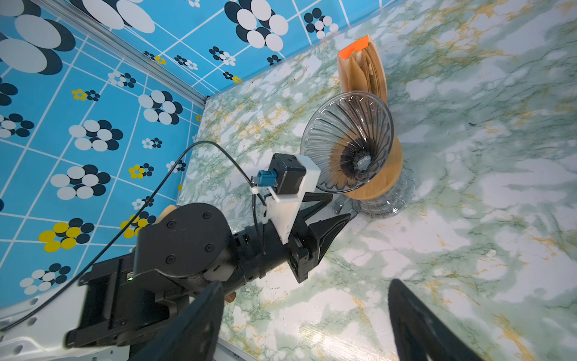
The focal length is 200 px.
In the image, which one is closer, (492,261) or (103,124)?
(492,261)

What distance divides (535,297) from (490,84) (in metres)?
0.27

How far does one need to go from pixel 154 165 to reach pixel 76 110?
24.6cm

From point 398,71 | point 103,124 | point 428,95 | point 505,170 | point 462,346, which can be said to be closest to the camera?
point 462,346

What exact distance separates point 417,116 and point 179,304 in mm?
414

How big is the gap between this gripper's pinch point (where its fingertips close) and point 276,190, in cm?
11.7

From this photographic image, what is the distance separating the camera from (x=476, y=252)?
10.22 inches

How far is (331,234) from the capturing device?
0.28 meters

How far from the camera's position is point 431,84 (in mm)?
355

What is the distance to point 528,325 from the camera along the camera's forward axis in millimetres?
218

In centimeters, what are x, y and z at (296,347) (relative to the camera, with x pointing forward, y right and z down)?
(35.0, -1.6, 28.1)

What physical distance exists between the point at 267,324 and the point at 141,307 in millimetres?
271

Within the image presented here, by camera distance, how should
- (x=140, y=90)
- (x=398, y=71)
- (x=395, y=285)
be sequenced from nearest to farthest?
(x=395, y=285), (x=398, y=71), (x=140, y=90)

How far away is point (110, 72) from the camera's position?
0.67m

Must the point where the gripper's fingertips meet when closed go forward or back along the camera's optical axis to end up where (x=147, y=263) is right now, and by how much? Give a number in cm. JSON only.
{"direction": "forward", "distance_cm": 5.3}

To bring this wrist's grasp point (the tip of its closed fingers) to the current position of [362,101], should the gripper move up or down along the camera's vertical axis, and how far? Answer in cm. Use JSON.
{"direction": "up", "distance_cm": 12.8}

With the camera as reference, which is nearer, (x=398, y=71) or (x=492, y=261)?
(x=492, y=261)

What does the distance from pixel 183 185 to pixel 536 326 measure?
903 mm

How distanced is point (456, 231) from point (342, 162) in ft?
0.59

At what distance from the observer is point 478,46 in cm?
33.0

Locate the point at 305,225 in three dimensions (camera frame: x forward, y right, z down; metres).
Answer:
(0.242, 0.000, 0.056)

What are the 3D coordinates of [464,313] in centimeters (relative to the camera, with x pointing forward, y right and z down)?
(24.9, 19.6, 16.0)

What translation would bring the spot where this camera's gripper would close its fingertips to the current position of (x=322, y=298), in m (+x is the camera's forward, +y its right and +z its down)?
(0.255, 0.031, 0.150)

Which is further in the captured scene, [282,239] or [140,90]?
[140,90]

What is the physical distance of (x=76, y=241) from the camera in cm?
58.7

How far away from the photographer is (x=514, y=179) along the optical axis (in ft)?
0.85

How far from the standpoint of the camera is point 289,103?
554 mm
